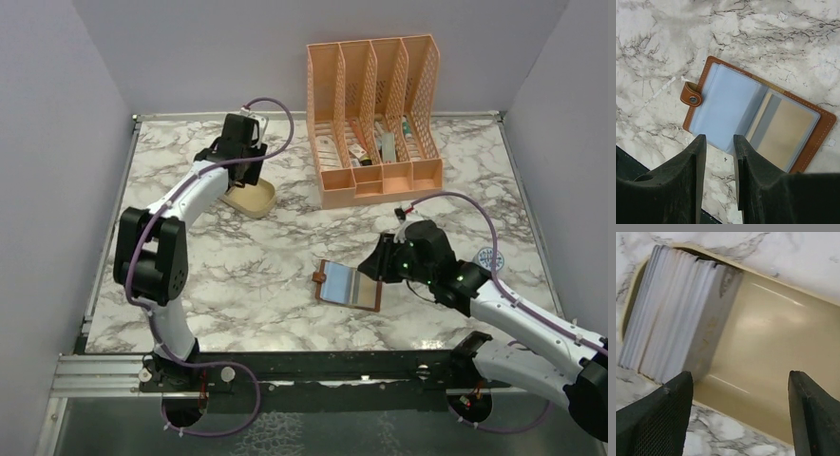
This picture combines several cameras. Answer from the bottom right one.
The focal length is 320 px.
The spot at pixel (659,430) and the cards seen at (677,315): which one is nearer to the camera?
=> spot at pixel (659,430)
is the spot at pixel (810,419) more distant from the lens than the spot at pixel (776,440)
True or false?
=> false
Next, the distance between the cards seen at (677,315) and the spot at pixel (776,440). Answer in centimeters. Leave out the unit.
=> 12.1
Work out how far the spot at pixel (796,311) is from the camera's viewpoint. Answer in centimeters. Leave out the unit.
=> 24.0
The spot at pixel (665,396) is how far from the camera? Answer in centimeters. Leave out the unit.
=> 11.0
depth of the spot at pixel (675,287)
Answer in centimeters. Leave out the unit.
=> 20.3
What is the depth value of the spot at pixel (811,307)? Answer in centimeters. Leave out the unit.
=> 23.6
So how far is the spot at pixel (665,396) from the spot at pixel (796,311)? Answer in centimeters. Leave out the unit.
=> 15.5
